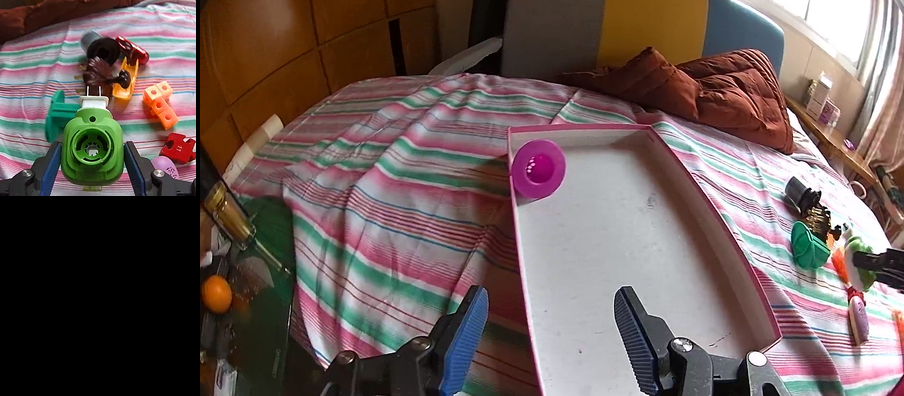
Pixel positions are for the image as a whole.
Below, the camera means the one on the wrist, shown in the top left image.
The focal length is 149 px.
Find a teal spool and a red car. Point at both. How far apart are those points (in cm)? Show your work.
Teal spool: at (59, 115), depth ~ 18.0 cm
Red car: at (133, 49), depth ~ 22.8 cm
Offset across the image ~ 15.0 cm
Depth offset = 22.8 - 18.0 = 4.8 cm
Straight-line distance = sqrt(offset across the image**2 + depth offset**2) = sqrt(15.0**2 + 4.8**2) = 15.7 cm
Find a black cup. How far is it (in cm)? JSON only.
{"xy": [104, 50], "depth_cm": 22.5}
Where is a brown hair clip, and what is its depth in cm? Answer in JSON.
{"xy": [100, 76], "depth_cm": 18.3}
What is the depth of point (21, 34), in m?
0.341
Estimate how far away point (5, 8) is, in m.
0.703
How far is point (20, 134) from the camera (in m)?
0.212
